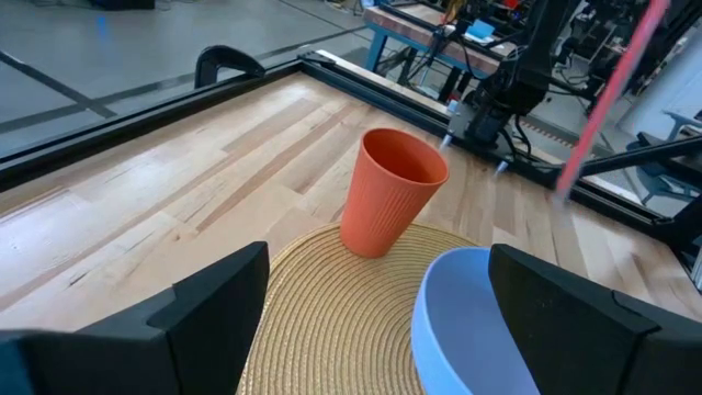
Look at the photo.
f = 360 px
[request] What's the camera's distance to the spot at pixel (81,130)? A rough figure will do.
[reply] 14 inches
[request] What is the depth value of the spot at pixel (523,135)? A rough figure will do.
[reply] 27 inches
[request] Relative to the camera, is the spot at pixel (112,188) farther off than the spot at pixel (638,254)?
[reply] no
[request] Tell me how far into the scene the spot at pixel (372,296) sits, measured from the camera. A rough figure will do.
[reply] 13 inches
